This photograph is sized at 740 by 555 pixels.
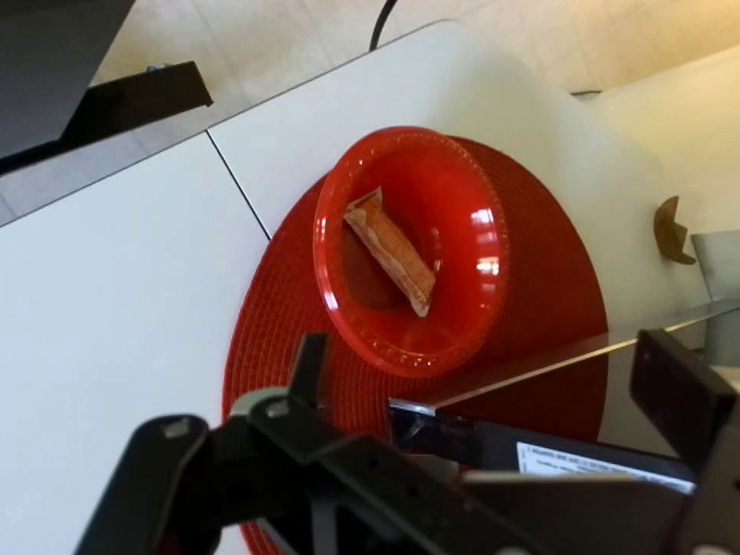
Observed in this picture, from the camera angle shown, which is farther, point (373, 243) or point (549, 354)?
point (549, 354)

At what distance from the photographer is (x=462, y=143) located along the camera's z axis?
1.354 feet

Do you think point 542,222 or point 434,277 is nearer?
point 434,277

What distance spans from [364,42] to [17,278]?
110.0cm

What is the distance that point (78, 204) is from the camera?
0.894 feet

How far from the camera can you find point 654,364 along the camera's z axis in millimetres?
147

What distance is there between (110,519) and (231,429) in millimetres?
33

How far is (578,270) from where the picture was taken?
0.491 m

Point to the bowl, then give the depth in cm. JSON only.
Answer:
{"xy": [424, 225], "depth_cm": 38.3}

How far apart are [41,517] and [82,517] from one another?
1.7cm

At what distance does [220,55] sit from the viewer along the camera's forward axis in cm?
103.2

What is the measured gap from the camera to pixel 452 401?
1.098 feet

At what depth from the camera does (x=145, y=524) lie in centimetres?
8.5

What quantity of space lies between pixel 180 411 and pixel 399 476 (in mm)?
234

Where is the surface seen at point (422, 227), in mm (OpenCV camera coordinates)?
(36, -34, 383)

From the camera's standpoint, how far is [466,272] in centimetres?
37.9

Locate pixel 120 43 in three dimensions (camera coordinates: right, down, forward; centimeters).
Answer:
(-40.6, -38.1, 93.2)

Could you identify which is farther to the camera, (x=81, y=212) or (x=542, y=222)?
(x=542, y=222)
